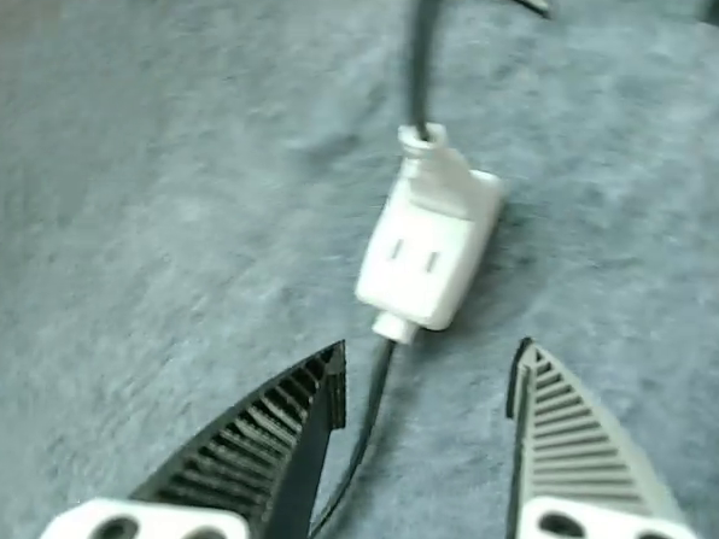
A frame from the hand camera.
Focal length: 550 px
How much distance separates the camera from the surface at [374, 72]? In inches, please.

Looks like 7.3 inches.

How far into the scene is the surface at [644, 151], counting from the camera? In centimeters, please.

The depth is 15.3 centimeters.

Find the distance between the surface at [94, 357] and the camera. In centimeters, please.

21.7 centimeters or so.

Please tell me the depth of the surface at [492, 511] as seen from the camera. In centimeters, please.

It's about 15.0 centimeters away.

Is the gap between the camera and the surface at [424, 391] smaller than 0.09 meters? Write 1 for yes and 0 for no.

0

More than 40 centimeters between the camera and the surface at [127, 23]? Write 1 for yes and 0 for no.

0

